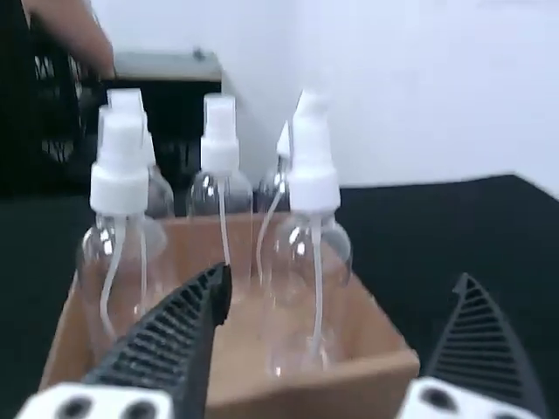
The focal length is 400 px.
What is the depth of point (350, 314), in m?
0.229
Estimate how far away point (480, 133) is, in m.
0.609
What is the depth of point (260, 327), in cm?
24.1
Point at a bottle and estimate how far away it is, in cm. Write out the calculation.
Pixel: (220, 195)
Edges: (187, 198), (252, 198)
Size in the image = 252 - 187 = 65 px
True size: about 4.1 cm
Depth = focal length * true size / size in the image = 400 * 4.1 / 65 = 25.2 cm
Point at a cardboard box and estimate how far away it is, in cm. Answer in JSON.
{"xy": [365, 386], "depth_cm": 16.2}
